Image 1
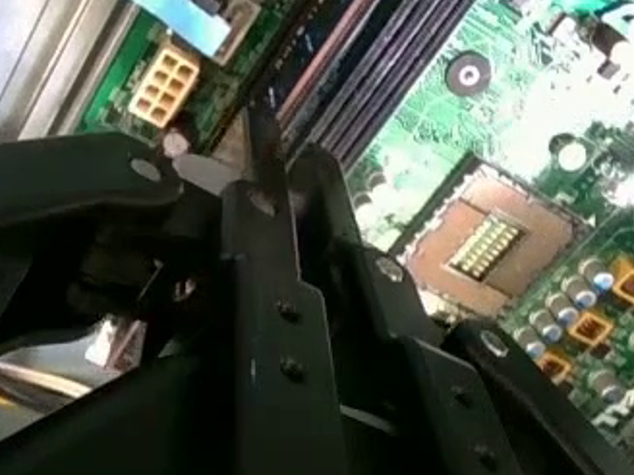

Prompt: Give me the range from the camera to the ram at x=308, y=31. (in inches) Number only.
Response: 6.7

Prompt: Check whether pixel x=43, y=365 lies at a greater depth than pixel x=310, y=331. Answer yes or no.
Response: yes

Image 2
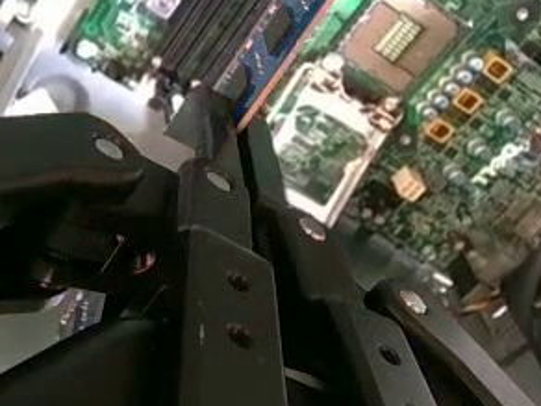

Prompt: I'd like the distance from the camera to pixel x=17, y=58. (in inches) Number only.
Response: 10.9

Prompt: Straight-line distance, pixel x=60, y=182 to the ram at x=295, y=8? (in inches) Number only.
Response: 2.8

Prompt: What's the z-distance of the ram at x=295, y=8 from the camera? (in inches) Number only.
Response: 5.8

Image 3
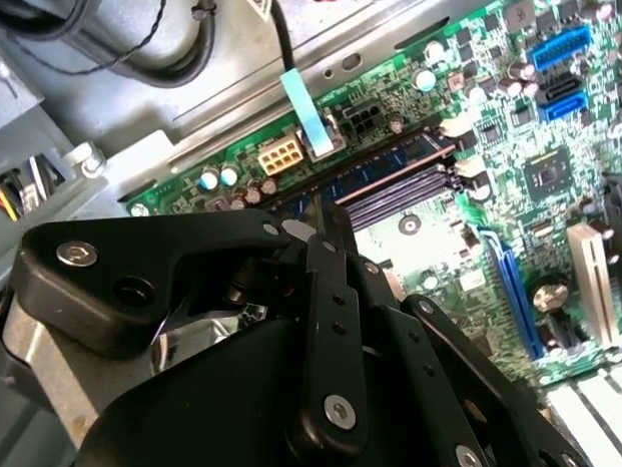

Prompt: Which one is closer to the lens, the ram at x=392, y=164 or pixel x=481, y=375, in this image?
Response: pixel x=481, y=375

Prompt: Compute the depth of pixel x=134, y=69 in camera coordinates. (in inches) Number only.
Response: 6.8

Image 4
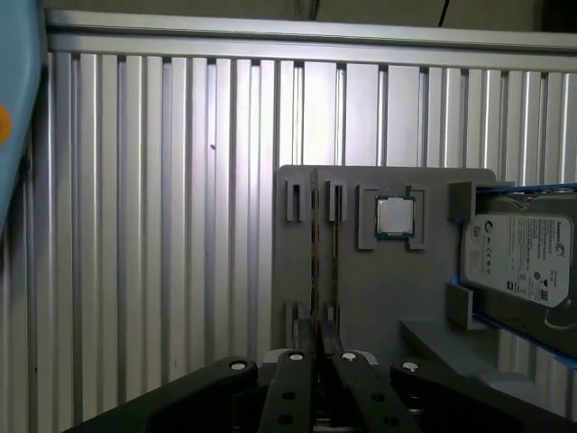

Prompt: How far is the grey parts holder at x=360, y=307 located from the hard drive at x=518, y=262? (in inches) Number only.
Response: 5.3

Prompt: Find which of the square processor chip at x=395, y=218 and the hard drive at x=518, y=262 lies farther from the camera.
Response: square processor chip

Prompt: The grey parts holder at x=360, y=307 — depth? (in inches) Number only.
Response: 12.9

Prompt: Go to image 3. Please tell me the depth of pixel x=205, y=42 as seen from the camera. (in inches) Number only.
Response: 6.6

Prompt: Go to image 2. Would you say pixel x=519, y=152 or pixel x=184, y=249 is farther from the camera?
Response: pixel x=519, y=152

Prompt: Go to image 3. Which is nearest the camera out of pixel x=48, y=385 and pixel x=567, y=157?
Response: pixel x=48, y=385

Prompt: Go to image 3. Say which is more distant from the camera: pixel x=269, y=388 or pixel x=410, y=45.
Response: pixel x=410, y=45

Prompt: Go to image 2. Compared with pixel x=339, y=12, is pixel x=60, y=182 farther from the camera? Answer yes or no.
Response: no

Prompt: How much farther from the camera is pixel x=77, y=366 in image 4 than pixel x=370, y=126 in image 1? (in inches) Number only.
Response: 4.9

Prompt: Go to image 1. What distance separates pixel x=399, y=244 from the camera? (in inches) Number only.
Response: 8.8

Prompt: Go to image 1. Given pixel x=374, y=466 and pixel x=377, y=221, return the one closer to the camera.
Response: pixel x=374, y=466

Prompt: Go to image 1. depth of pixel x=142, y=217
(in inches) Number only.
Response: 4.0

